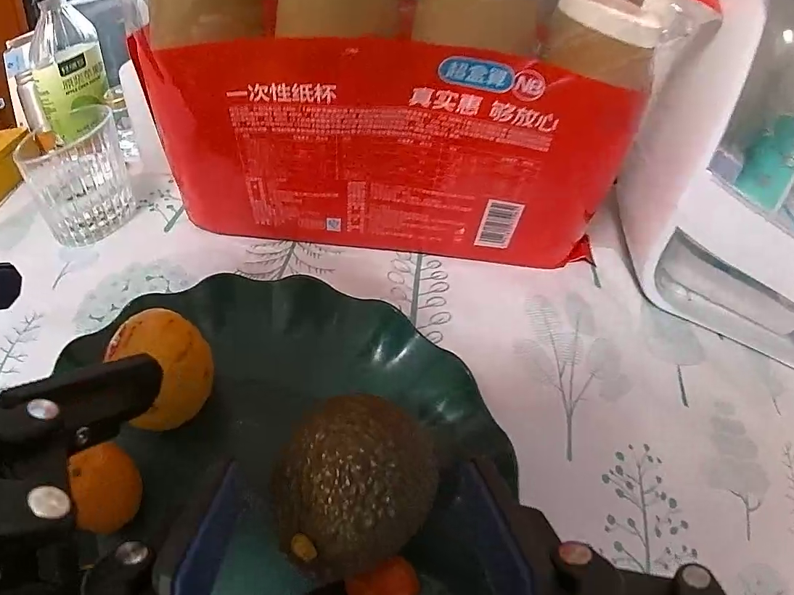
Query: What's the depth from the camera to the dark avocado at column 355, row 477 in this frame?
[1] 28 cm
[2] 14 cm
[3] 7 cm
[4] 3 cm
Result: [2] 14 cm
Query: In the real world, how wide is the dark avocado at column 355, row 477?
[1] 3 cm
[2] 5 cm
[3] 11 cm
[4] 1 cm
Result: [2] 5 cm
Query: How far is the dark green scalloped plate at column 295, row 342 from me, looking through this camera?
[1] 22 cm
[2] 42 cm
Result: [1] 22 cm
